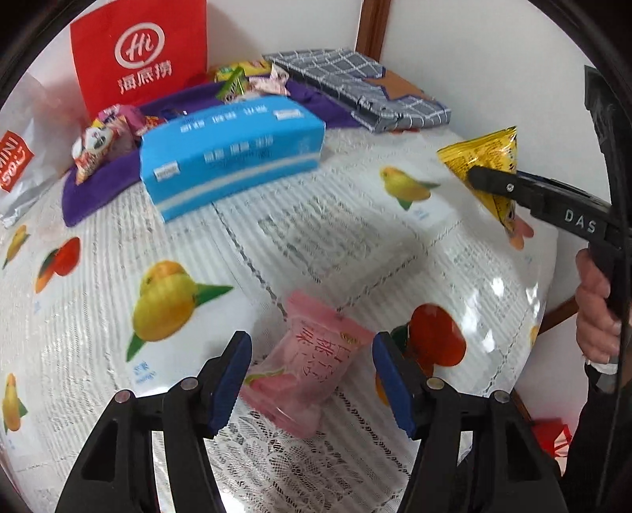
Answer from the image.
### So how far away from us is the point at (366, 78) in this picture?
38.4 centimeters.

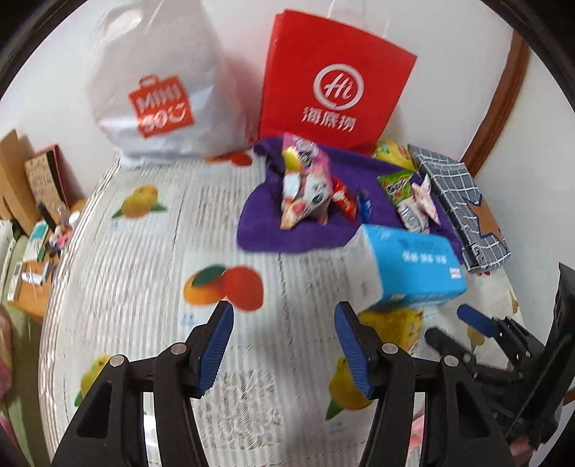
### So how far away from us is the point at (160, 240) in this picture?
23.4 centimeters.

